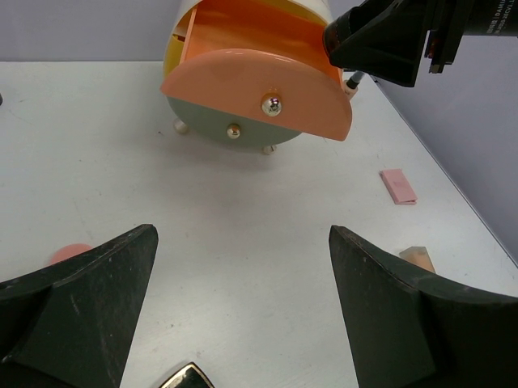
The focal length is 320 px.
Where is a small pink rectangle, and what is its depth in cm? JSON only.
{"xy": [397, 185], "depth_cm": 63.1}
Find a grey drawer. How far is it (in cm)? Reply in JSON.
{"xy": [212, 128], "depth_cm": 48.9}
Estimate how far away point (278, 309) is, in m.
0.42
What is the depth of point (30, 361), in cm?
6.9
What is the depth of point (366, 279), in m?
0.10
